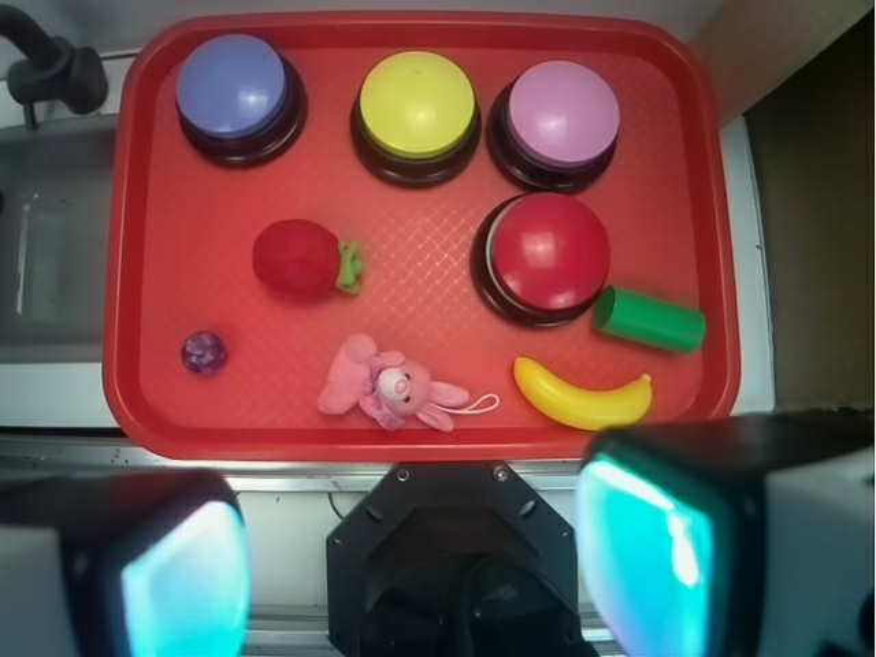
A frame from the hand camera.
### From this vantage point, how far off is the red button located at (x=548, y=252)? Reply in plain English.
It's 10.0 in away.

### How wide must the gripper open to fit around the red button located at (x=548, y=252)? Reply in plain English.
Best guess: 2.8 in.

### Tell me the distance from the viewpoint to the pink-topped button located at (x=563, y=115). Reply in plain English.
Estimated at 10.5 in.

### What distance separates the yellow button located at (x=416, y=107) from the pink-topped button located at (x=563, y=115)? Reply in plain English.
Approximately 3.5 in.

### What depth does the camera see the red tray at? Reply in plain English.
It's about 10.9 in away.

### how far is the red button located at (x=548, y=252) from the red tray located at (x=151, y=397) in real life
Reply in plain English.
It comes to 10.1 in.

